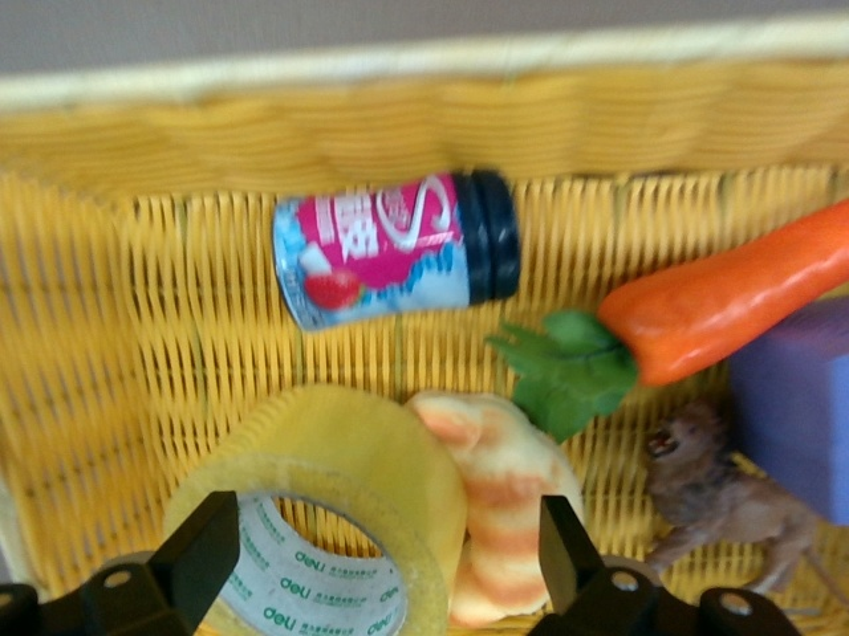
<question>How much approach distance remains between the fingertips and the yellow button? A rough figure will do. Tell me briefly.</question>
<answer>I can't see the yellow button here.</answer>
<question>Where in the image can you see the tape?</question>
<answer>(330, 490)</answer>
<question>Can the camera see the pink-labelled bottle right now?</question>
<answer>Yes.</answer>
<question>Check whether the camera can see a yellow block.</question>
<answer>No.</answer>
